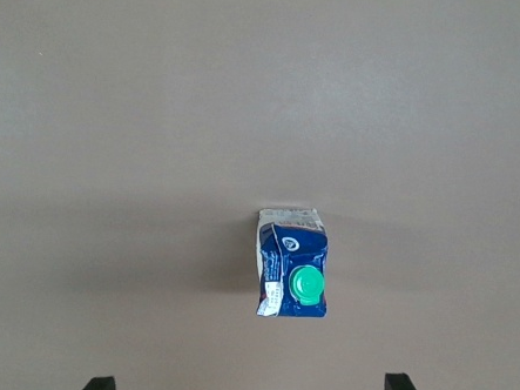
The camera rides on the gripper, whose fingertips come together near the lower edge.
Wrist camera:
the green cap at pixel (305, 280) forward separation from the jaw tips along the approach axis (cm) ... 25.1
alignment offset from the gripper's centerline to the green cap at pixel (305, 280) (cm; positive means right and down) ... [3.6, 2.7]
